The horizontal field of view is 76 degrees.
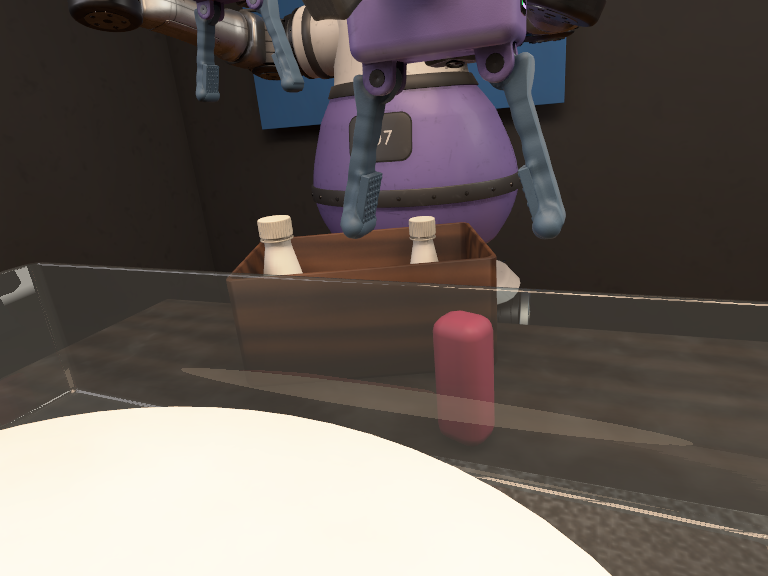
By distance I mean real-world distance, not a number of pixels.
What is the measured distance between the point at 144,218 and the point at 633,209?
188.1cm

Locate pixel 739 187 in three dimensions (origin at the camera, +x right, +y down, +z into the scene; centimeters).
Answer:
(111.0, -31.4, 153.8)

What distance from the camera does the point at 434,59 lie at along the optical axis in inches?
11.01

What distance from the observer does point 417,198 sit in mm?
839

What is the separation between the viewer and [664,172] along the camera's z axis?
1.599 metres

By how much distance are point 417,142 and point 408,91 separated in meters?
0.084

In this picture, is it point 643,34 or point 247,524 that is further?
point 643,34

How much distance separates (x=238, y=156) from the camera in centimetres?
217.8

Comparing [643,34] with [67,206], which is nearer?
[643,34]

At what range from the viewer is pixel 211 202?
2320 millimetres

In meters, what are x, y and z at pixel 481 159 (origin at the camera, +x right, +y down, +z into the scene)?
(0.167, -0.220, 0.843)

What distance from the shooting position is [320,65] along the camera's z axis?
35.72 inches

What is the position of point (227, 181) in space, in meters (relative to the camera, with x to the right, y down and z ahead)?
(-0.713, -0.486, 2.246)

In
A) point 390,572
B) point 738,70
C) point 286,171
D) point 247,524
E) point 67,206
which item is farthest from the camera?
point 286,171

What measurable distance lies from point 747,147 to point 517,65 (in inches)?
65.19

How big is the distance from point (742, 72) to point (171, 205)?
213.7 centimetres

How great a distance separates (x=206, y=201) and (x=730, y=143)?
6.792 feet

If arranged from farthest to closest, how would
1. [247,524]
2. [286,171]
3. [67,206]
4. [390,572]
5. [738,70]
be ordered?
[286,171]
[67,206]
[738,70]
[247,524]
[390,572]

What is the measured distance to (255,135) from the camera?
2.111m

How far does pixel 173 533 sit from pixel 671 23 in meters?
1.800

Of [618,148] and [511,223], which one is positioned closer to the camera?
[618,148]

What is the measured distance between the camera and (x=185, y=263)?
2.271 metres

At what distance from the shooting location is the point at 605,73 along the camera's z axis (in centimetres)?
156.7
